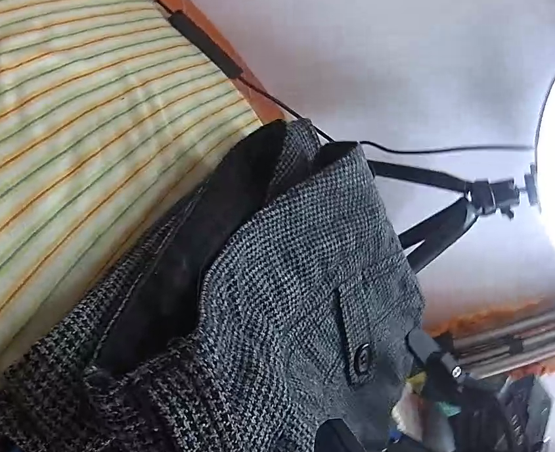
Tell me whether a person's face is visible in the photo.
No, no face is visible.
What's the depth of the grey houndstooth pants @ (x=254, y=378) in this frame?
0.123 m.
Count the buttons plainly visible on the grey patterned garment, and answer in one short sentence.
There is one button plainly visible.
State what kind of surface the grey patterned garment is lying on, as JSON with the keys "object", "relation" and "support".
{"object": "grey patterned garment", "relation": "on", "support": "striped fabric surface"}
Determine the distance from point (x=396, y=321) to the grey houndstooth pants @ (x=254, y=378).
0.157 m.
